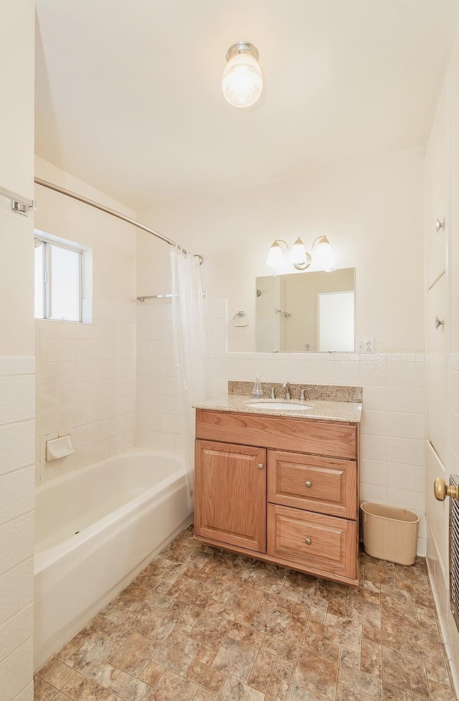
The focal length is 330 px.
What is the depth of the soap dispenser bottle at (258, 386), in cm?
235.4
